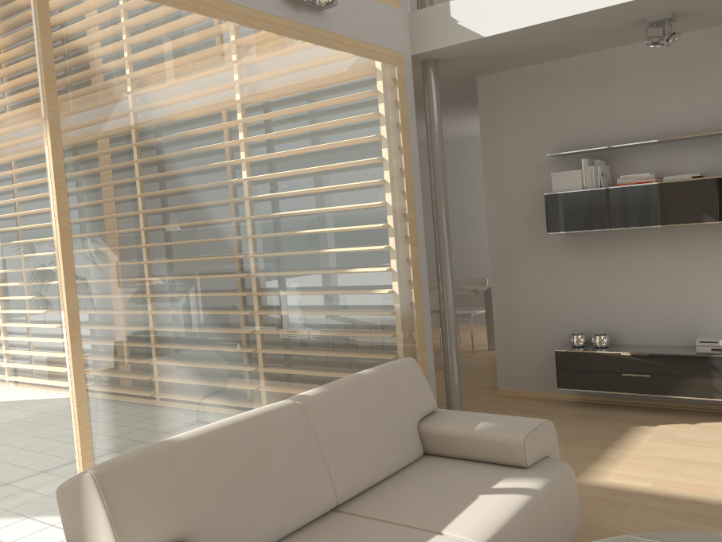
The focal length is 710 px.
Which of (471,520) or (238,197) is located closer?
(471,520)

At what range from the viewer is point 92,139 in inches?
117

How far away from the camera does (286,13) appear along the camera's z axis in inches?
156

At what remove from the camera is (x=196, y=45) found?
344cm

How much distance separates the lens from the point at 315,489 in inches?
103

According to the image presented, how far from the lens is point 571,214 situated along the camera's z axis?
17.1ft

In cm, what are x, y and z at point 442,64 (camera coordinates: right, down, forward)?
(62, -157, 534)

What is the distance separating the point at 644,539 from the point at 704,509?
4.24ft

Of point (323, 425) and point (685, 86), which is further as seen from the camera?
point (685, 86)

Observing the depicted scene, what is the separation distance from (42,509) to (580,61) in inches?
184

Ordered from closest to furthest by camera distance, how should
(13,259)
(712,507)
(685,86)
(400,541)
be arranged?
(400,541)
(13,259)
(712,507)
(685,86)

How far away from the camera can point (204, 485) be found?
228 cm

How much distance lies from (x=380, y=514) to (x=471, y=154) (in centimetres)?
814

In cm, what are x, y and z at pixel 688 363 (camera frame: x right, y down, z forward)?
(226, 64, 483)

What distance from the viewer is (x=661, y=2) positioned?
4165mm

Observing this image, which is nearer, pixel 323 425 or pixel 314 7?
pixel 323 425

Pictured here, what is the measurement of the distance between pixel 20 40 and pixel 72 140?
0.42 m

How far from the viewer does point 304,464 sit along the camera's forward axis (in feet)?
8.62

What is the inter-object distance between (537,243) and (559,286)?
0.38 m

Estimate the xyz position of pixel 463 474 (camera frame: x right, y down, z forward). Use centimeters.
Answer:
(43, 85, 296)

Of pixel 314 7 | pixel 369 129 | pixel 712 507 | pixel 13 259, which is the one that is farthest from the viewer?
pixel 369 129

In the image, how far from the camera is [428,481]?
291cm

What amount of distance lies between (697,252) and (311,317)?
288 centimetres
